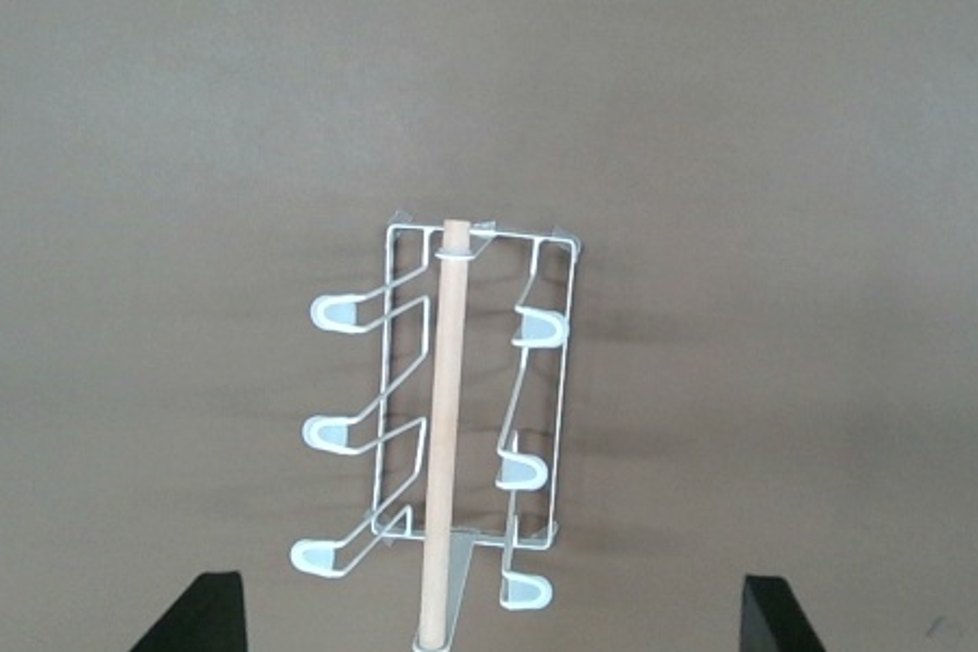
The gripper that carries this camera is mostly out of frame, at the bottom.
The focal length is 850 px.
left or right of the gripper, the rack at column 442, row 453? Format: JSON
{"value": "left"}
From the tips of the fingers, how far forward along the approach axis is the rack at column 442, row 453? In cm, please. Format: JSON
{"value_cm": 27.2}
